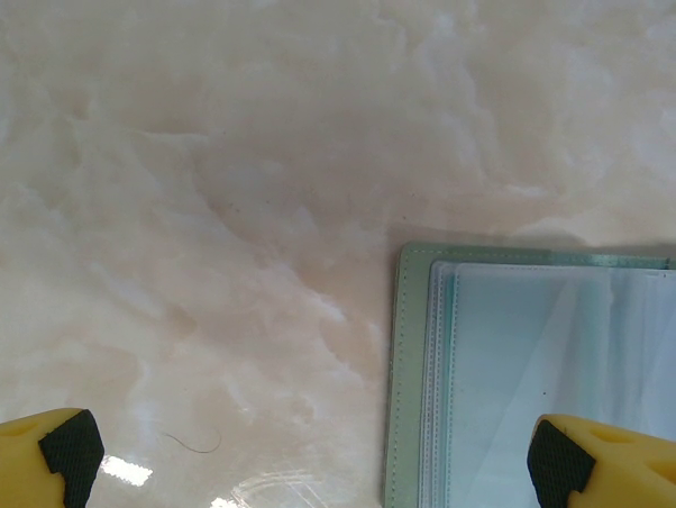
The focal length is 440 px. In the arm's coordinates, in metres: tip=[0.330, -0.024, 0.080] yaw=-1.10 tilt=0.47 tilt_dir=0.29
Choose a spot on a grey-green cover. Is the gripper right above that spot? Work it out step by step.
Grey-green cover: at (400, 502)
Going straight down, the gripper lands at: (295, 368)
Gap right in the image ≈ 0.039 m
Gap up in the image ≈ -0.050 m
Image right, in the arm's axes = (cos(yaw), sin(yaw)) = (cos(-1.10), sin(-1.10)) = (0.454, -0.891)
Image up, in the arm's axes = (-sin(yaw), cos(yaw)) = (0.891, 0.454)
Move = gap right · image right + gap up · image up = 0.039 · (0.454, -0.891) + (-0.050) · (0.891, 0.454) = (-0.027, -0.057) m
Target = tip + move = (0.330, -0.024) + (-0.027, -0.057) = (0.303, -0.081) m
Length of the move = √((-0.027)² + (-0.057)²) = 0.063 m
Lined up (within 0.02 m)? 0.063 ≥ 0.02, so no
